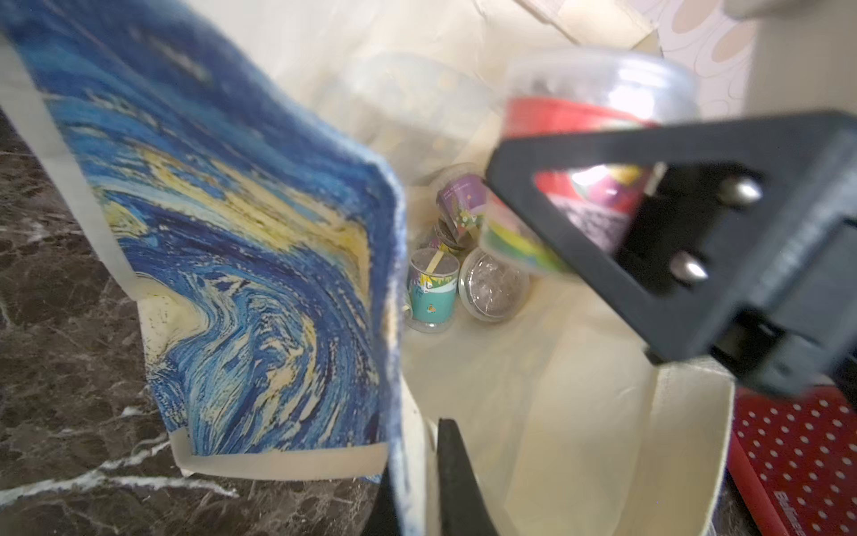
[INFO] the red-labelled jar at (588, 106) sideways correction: 4.9 centimeters to the right
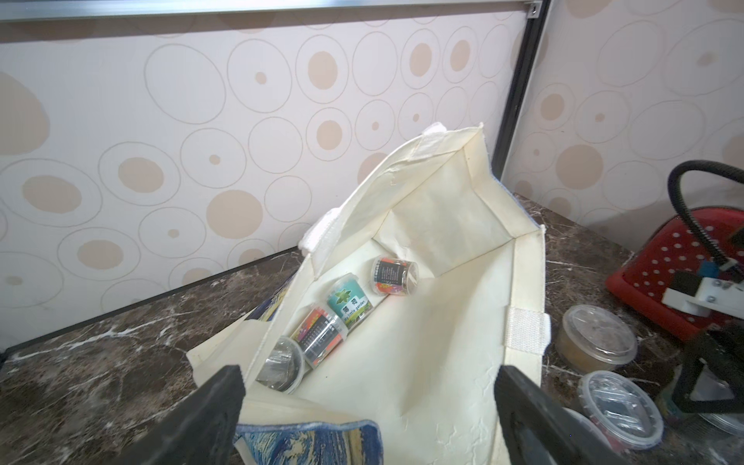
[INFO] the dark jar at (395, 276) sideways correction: 4.4 centimeters to the right
